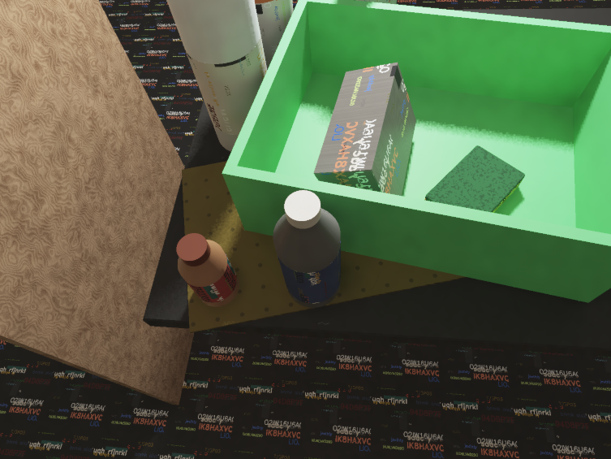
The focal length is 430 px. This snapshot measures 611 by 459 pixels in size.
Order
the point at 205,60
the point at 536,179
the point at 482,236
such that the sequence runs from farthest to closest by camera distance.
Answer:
the point at 536,179 → the point at 205,60 → the point at 482,236

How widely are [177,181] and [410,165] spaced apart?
0.774 m

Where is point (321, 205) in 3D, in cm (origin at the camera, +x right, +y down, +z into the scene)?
(1.7, -2.4, 44.1)

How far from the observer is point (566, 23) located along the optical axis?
1.669 ft

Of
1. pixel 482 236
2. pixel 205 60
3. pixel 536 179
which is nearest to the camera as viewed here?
pixel 482 236

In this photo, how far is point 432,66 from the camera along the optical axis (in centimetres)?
60.0

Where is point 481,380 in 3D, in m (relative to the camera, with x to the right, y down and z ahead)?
(0.500, 0.428, 1.220)

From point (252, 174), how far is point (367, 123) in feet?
0.455

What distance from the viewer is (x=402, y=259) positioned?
496mm

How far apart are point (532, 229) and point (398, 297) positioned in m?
0.163

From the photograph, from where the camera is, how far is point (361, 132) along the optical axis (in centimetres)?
46.5

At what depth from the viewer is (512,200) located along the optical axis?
532mm

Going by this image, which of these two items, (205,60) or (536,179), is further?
(536,179)

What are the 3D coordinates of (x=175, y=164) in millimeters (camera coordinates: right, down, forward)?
(-348, -174, 1153)

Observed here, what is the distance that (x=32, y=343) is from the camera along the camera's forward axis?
2.152 ft

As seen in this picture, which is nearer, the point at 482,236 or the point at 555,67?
the point at 482,236

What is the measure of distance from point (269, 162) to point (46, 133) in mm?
379

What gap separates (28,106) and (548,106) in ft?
2.439

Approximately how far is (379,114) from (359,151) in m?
0.052

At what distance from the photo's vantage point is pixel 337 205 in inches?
16.97

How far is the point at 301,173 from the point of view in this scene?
1.886 ft

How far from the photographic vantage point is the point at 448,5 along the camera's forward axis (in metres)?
2.030
